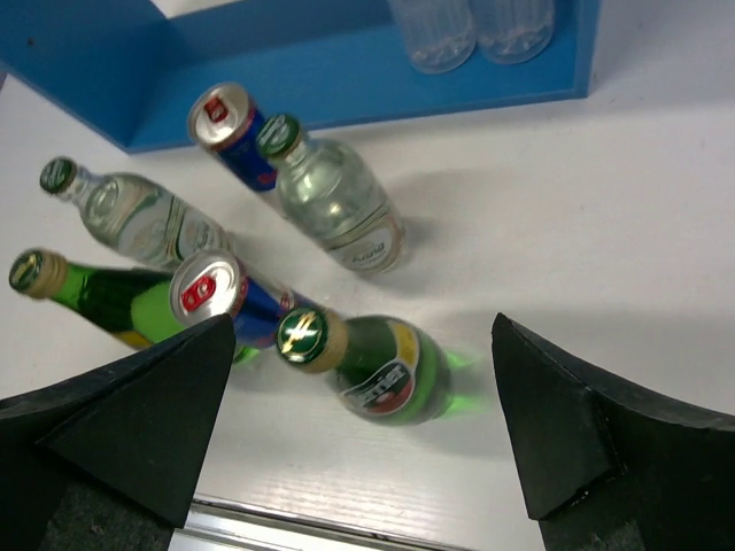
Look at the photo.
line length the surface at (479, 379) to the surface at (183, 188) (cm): 37.2
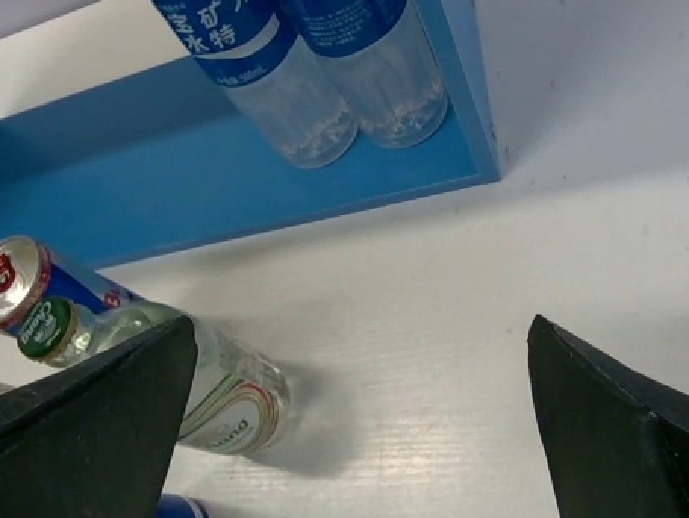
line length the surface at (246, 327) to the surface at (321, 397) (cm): 7.9
